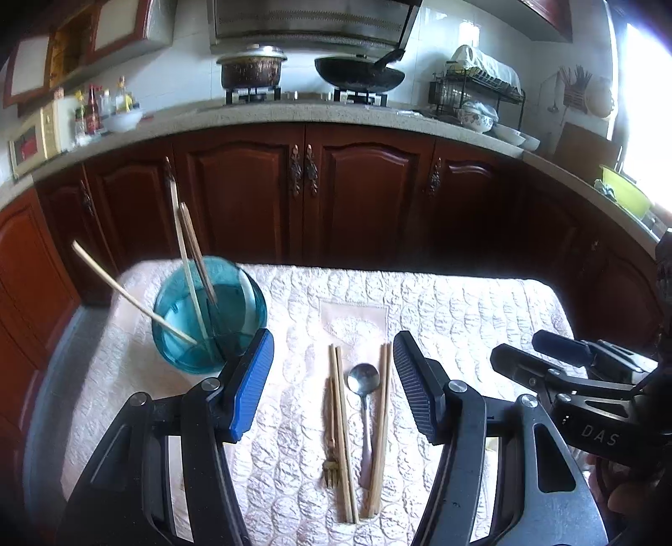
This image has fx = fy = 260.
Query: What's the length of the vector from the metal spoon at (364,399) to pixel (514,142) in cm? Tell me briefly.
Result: Approximately 115 cm.
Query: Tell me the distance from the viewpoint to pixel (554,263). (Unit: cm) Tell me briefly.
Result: 63 cm.
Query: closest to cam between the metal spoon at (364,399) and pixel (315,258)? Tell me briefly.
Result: the metal spoon at (364,399)
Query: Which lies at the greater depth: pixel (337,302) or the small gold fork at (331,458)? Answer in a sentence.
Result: Pixel (337,302) is farther.
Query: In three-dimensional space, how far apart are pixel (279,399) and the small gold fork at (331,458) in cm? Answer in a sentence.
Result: I get 9 cm.
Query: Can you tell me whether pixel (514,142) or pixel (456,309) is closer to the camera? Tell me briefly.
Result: Pixel (456,309).
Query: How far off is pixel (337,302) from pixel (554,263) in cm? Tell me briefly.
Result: roughly 78 cm
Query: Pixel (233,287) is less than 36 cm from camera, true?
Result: Yes
